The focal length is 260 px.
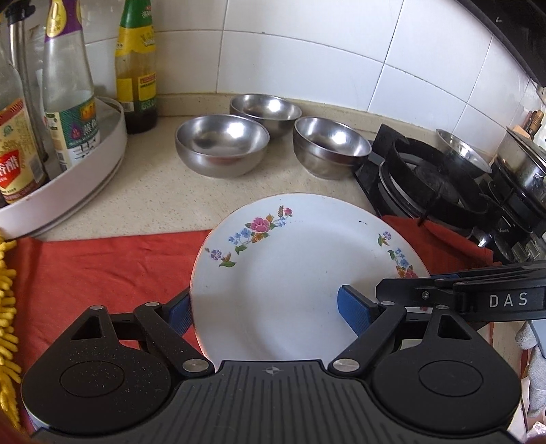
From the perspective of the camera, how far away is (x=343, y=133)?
0.357m

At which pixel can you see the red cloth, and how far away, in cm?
[102, 270], 19.6 cm

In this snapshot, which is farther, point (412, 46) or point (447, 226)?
point (412, 46)

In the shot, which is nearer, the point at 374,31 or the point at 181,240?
the point at 181,240

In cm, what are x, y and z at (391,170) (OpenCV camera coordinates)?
(17.7, -8.8, 34.3)

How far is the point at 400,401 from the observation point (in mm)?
43

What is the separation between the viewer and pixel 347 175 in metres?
0.337

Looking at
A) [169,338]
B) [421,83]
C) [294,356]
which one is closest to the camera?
[169,338]

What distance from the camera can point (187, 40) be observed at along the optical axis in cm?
32.5

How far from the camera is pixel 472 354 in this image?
5.2 cm

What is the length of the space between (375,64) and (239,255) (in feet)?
1.612

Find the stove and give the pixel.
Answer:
(427, 181)

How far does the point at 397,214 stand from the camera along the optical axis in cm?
31.9

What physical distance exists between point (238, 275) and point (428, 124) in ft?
2.151

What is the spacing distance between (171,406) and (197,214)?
23.6cm

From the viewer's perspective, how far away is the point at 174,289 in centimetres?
20.0

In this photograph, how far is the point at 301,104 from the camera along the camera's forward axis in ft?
1.480

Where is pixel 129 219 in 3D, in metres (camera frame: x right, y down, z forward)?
(-0.153, -0.012, 0.243)

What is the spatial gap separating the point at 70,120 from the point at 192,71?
0.876 feet
